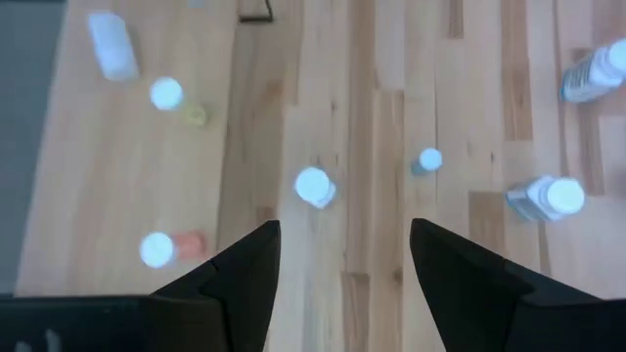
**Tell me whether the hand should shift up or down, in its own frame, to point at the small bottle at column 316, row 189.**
down

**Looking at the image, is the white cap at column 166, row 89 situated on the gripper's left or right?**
left

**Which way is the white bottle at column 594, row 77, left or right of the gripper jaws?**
right

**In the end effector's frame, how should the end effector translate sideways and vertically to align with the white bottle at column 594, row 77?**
right 327 mm; up 42 mm

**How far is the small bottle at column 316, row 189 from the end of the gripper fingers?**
around 255 mm

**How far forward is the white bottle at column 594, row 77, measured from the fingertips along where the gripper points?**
around 306 mm

